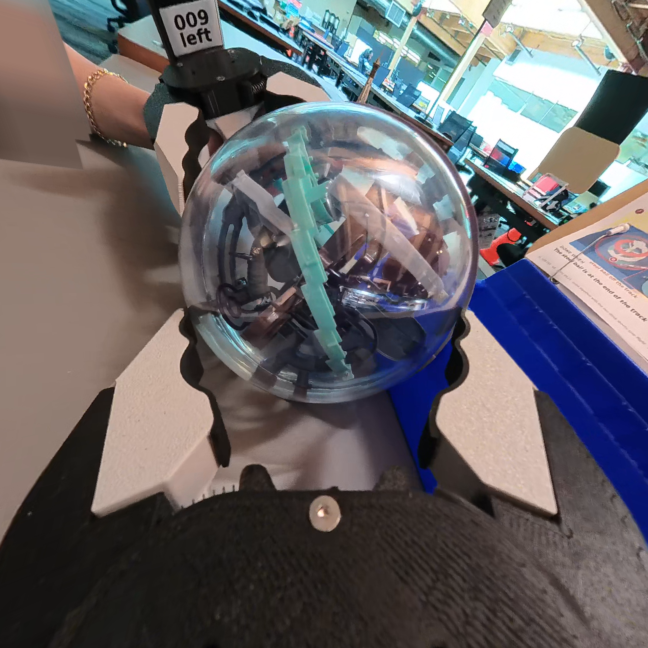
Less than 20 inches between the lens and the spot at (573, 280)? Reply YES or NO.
YES

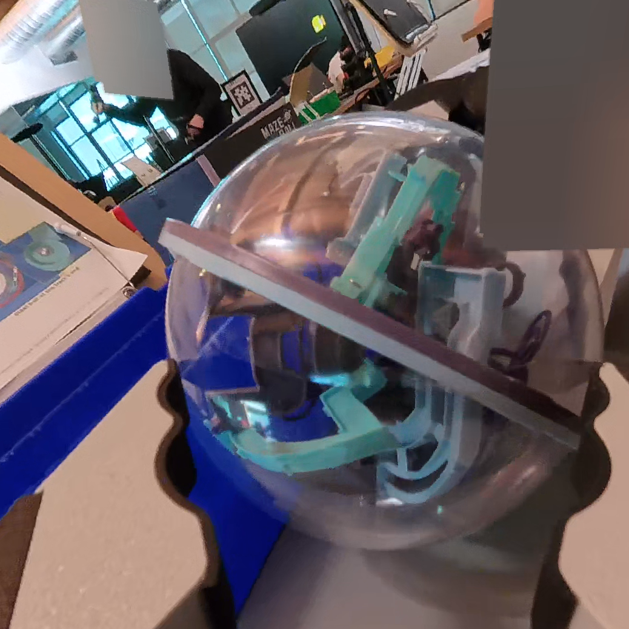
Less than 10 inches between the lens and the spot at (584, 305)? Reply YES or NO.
YES

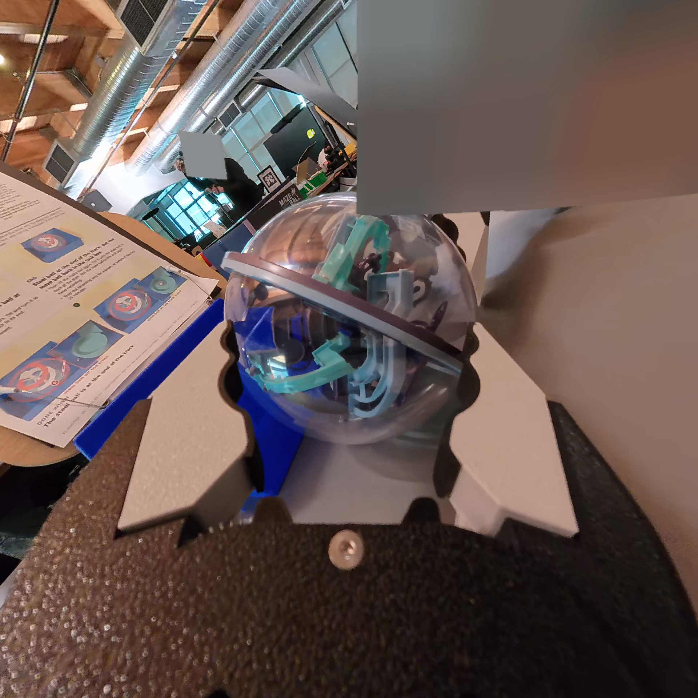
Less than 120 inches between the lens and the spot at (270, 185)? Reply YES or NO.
NO

